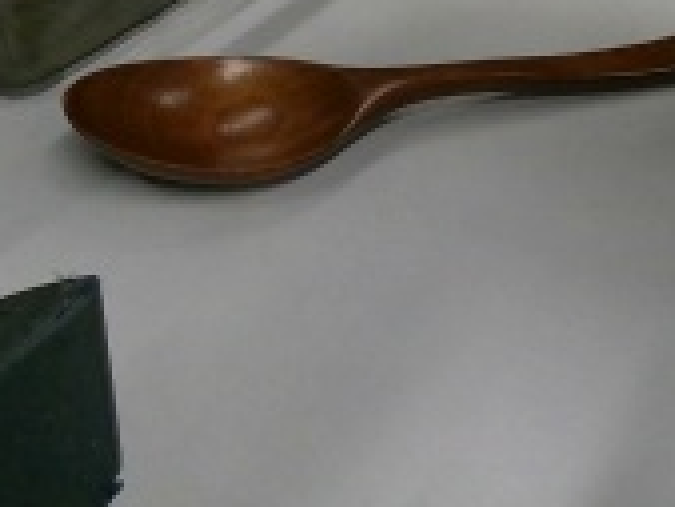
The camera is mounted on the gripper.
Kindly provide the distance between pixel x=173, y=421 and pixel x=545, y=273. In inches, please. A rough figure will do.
Straight line: 3 inches.
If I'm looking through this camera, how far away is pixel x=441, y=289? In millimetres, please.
187 millimetres from the camera.
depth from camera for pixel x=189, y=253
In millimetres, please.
191 millimetres.
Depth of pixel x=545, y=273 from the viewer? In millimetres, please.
I'd say 191 millimetres.
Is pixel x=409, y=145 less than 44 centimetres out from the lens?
Yes
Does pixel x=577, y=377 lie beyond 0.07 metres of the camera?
Yes
